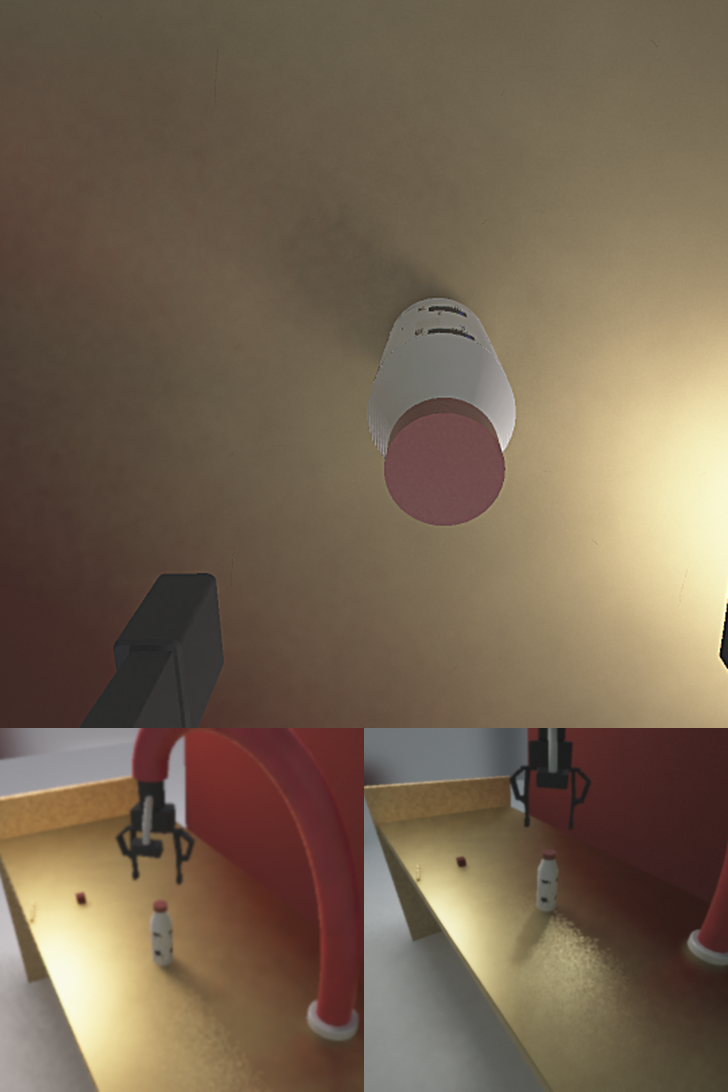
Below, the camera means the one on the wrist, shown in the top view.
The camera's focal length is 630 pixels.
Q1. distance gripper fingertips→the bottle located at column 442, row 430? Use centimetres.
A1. Roughly 5.6 centimetres.

